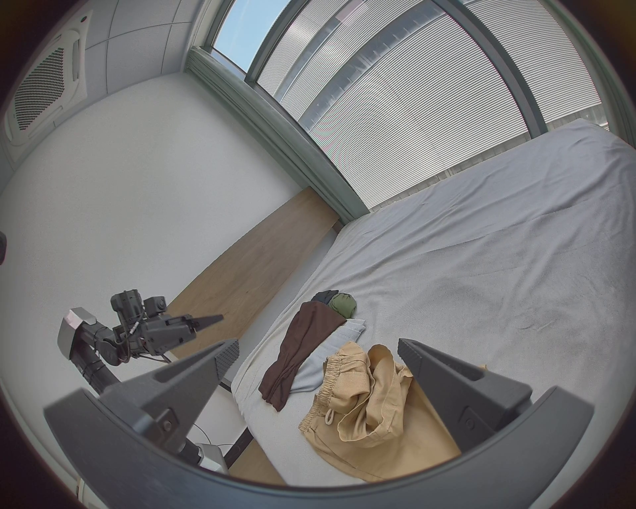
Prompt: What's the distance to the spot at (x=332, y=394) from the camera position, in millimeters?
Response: Close to 278 mm.

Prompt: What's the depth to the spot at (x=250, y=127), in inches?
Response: Around 48.7 in.

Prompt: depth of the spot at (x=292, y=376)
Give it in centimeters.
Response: I'd estimate 46.1 cm.

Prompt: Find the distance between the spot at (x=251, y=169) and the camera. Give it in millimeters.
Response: Close to 1222 mm.

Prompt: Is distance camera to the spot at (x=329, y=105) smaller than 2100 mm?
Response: yes

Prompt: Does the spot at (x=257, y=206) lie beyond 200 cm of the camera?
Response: no

